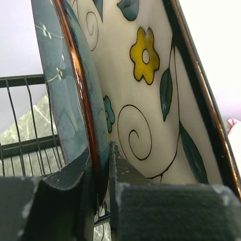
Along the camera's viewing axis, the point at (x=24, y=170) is 412 mm out.
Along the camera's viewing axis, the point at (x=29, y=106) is 521 mm out.
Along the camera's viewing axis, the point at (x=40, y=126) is 496 mm out.
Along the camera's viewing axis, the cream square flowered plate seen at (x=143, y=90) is 130 mm out.
